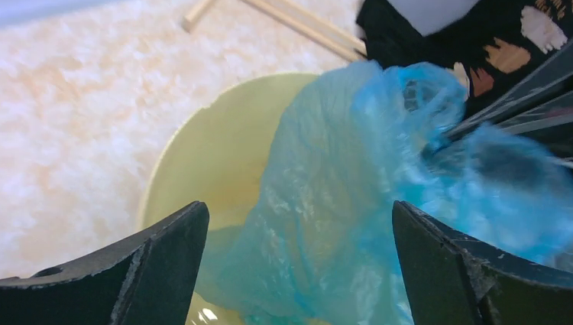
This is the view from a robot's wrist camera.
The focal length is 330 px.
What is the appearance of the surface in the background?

A light, mottled beige surface

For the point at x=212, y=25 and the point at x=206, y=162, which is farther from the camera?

The point at x=212, y=25

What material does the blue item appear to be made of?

It appears to be made of thin, translucent plastic.

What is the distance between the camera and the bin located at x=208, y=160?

227 millimetres

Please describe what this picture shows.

A gripper's two dark fingers are positioned over a pale yellow, round-rimmed container with a translucent blue plastic bag draped in and over it, while a dark object partly covers the bag on the right.

